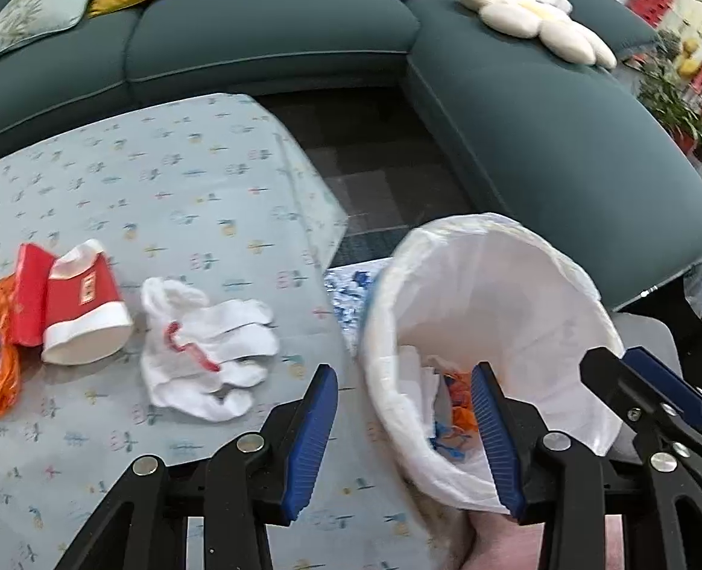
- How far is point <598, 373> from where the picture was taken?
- 12.7 cm.
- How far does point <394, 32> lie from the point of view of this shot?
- 74.1 cm.
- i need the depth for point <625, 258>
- 47.7 cm.
